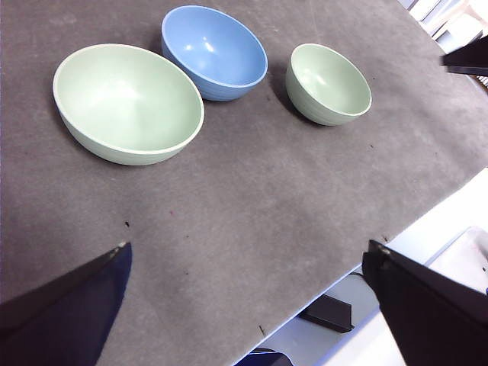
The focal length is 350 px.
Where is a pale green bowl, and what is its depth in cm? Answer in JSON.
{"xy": [131, 107], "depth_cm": 38.6}
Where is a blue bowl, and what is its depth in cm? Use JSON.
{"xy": [221, 55], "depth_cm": 49.2}
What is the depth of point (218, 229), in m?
0.358
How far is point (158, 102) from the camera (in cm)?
39.3
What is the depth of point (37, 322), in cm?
8.1
